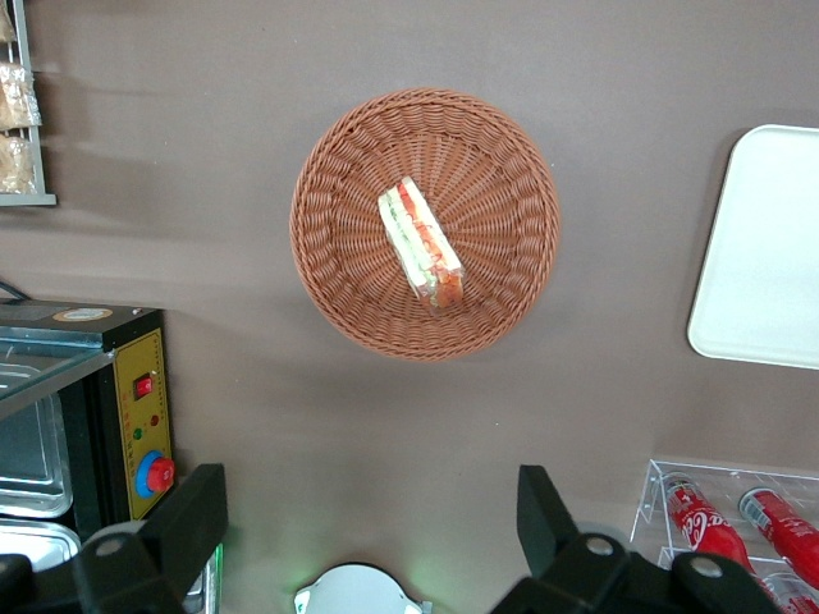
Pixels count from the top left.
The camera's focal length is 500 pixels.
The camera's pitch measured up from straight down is 14°.
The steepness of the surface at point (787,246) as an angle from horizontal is 0°.
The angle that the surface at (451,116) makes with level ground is 57°.
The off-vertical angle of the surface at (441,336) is 38°.
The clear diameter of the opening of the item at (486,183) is 27.4 cm.
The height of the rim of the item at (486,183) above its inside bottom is 4.4 cm.
